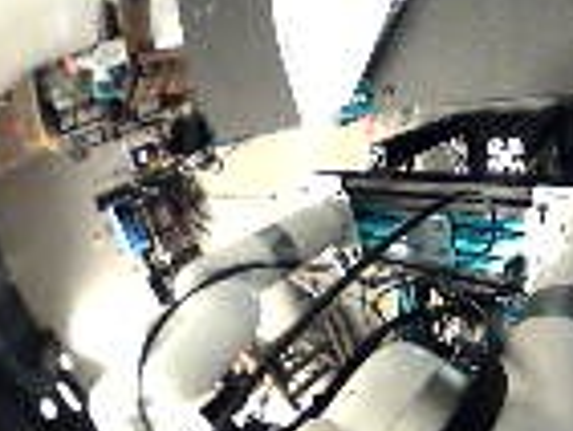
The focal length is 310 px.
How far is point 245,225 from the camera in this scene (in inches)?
128.84

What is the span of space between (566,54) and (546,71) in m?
0.022

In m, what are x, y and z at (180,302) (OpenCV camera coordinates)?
(-0.142, 0.111, 0.409)

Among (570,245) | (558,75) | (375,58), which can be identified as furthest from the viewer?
(375,58)

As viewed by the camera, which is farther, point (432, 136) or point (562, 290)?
point (432, 136)

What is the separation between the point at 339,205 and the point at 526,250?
0.344m

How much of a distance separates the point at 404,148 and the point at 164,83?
1.394 meters

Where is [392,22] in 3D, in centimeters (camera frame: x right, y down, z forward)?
(9.7, -20.4, 27.5)

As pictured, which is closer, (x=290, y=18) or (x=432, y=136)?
(x=290, y=18)

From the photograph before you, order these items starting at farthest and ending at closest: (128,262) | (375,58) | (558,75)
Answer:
(128,262), (375,58), (558,75)

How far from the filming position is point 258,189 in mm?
2816

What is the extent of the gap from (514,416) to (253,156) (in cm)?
265.3

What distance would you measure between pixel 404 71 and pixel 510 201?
21.1 cm

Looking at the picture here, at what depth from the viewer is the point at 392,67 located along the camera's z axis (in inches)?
11.83

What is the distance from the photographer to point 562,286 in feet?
0.577

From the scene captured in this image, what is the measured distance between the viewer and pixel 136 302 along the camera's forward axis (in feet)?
16.739

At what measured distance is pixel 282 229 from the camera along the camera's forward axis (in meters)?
0.549

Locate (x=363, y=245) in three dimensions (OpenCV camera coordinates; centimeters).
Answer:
(15.0, 6.2, 60.2)

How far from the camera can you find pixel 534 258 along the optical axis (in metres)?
0.295

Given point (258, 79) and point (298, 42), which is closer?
point (298, 42)

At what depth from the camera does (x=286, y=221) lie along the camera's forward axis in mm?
564

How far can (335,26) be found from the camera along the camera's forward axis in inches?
12.42

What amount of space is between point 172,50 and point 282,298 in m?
2.502
